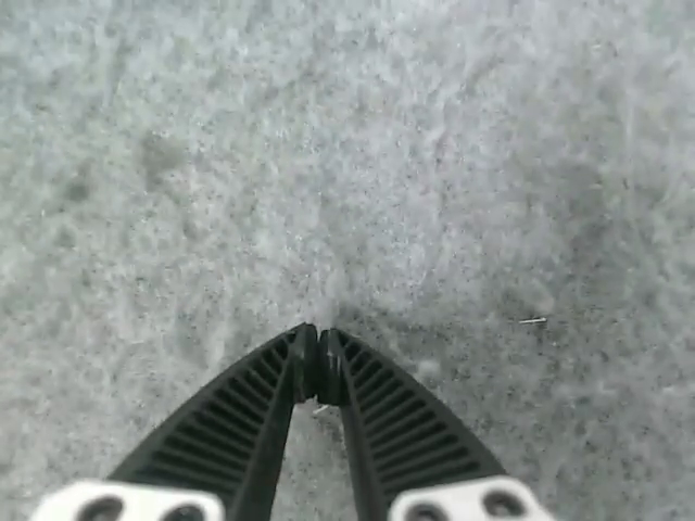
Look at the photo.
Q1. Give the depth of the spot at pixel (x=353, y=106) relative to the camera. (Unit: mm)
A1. 142

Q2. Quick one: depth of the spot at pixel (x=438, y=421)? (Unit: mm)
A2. 94

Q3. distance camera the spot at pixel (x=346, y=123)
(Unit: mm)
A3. 141

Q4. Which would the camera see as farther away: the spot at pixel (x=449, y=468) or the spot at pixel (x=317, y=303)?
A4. spot at pixel (x=317, y=303)

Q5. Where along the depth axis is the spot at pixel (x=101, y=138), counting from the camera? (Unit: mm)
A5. 135

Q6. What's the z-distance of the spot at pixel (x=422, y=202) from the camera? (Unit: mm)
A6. 141

